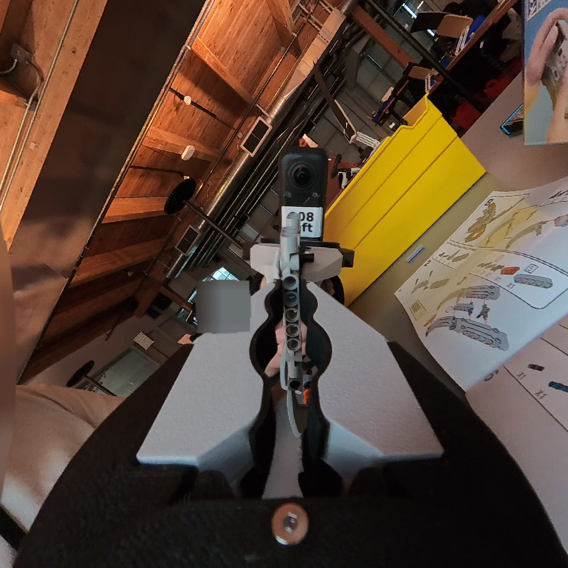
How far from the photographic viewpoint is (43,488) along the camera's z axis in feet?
0.93

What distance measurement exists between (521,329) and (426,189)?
0.822ft

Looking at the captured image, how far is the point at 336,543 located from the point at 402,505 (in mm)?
13

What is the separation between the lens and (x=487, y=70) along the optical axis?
280.8cm

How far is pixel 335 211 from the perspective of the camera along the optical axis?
0.37 metres

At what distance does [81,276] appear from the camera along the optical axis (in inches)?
188.28

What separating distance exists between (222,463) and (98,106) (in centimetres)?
349.1

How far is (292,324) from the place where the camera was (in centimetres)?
13.6

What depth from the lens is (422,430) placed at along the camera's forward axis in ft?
0.21

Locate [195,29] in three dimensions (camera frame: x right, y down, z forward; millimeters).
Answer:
(-697, -2009, 2699)

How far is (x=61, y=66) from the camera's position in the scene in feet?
8.78

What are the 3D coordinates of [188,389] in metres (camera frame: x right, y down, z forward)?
(-0.024, 0.027, 0.079)

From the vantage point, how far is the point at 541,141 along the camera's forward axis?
186 millimetres

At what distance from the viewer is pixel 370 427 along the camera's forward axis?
0.218ft

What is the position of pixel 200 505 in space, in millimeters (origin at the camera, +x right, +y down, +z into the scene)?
(-14, 38, 50)
